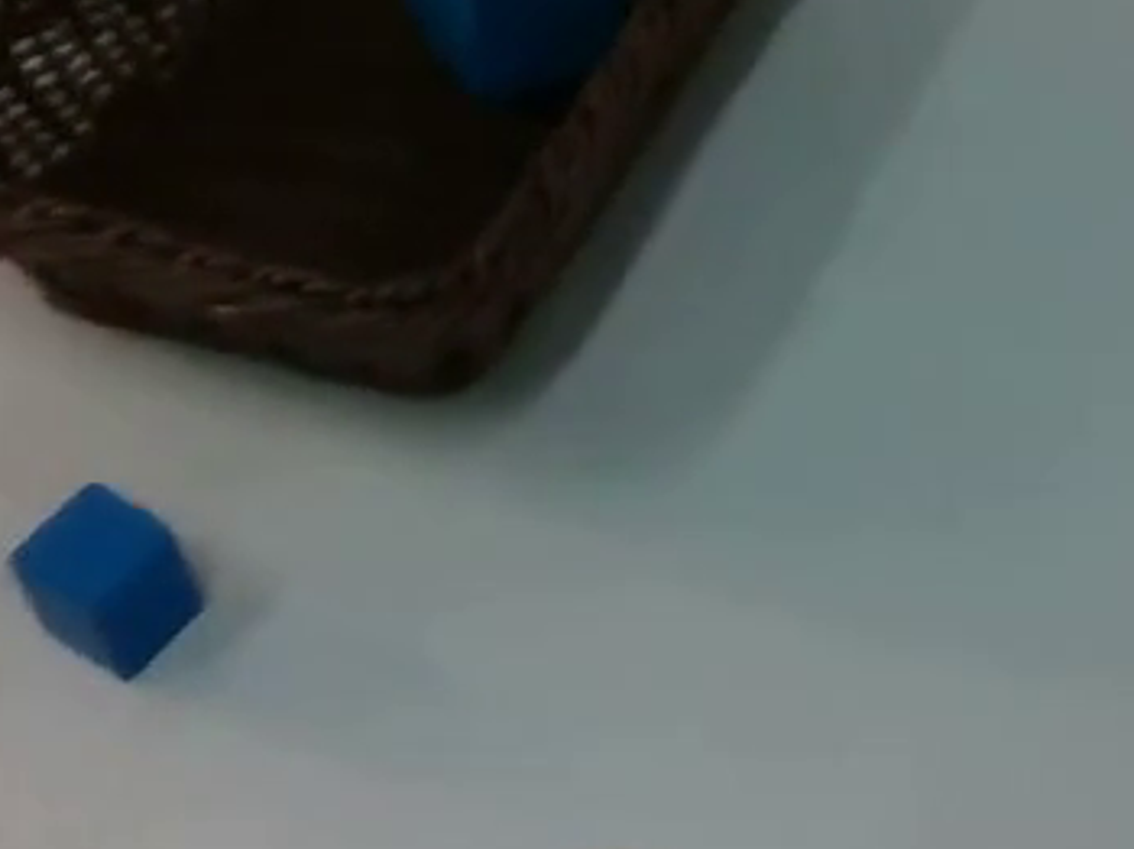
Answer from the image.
Which vertical direction in the frame gets the small blue block at pixel column 111, row 584 over to the basket at pixel column 176, row 98? Return JSON.
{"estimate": "up"}
Does the small blue block at pixel column 111, row 584 measure under 0.7 inches across? Return JSON.
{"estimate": false}
